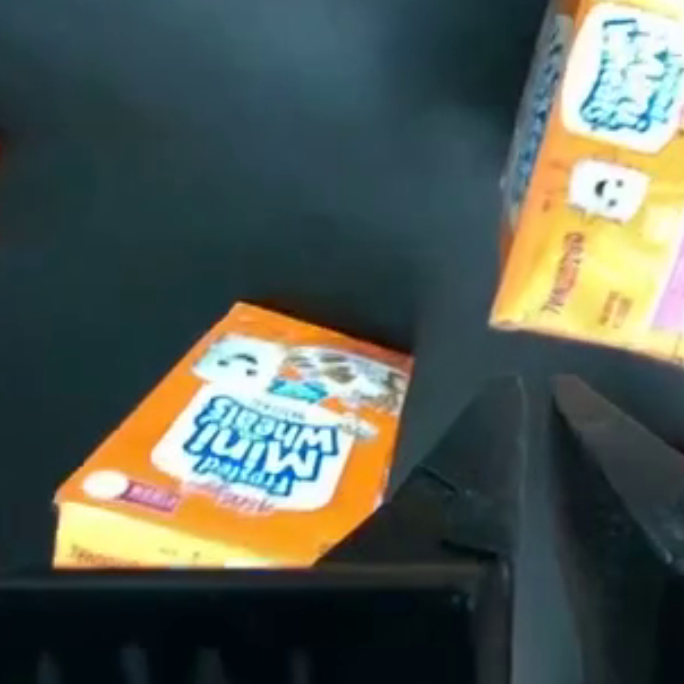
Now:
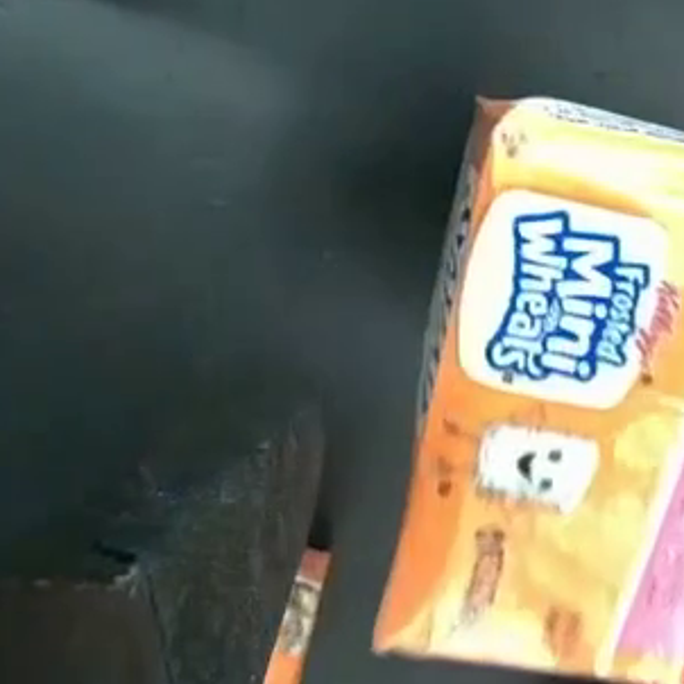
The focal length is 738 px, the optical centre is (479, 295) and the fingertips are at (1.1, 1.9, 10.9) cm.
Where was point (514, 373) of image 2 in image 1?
[597, 125]
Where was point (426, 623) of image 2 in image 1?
[527, 302]
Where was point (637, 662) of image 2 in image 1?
[663, 336]
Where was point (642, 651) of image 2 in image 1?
[666, 328]
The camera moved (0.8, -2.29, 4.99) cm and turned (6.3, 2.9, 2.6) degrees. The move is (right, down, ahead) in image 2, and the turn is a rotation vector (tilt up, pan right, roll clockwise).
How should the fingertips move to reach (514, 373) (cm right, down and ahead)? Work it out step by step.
In image 1: (597, 125)
Lens distortion: small
With the camera's turn undone = (597, 125) rotated by (-6.3, -2.9, -2.6) degrees = (551, 205)
Disparity in y = 205 - 373 = -168 px
Pixels from centre = 205 - 295 = -90 px
Depth = (focal length * move down - pixels from centre * move ahead) / disparity = (738 * (-2.29) - (-90) * 4.99) / (-168) = (-1690.02 - (-449.1)) / (-168) = -1240.92 / (-168) = 7.4 cm
Right of the camera = (x - centre x) * depth / focal length = (514 - 479) * 7.4 / 738 = 0.4 cm
Down from the camera = (y - centre y) * depth / focal length = (373 - 295) * 7.4 / 738 = 0.8 cm
From the fingertips = (right, down, depth) - fingertips = (0.4, 0.8, 7.4) - (1.1, 1.9, 10.9) = (-0.7, -1.1, -3.5) cm
Is that point where the fingertips would close? no
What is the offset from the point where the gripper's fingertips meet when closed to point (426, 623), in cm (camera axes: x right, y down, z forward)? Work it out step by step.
In image 1: (527, 302)
Lens distortion: small
With the camera's turn undone = (527, 302) rotated by (-6.3, -2.9, -2.6) degrees = (492, 382)
Disparity in y = 382 - 623 = -241 px
Pixels from centre = 382 - 295 = 87 px
Depth = (focal length * move down - pixels from centre * move ahead) / disparity = (738 * (-2.29) - 87 * 4.99) / (-241) = (-1690.02 - 434.13) / (-241) = -2124.15 / (-241) = 8.8 cm
Right of the camera = (x - centre x) * depth / focal length = (426 - 479) * 8.8 / 738 = -0.6 cm
Down from the camera = (y - centre y) * depth / focal length = (623 - 295) * 8.8 / 738 = 3.9 cm
From the fingertips = (right, down, depth) - fingertips = (-0.6, 3.9, 8.8) - (1.1, 1.9, 10.9) = (-1.7, 2.0, -2.1) cm
Is that point where the fingertips would close? maybe
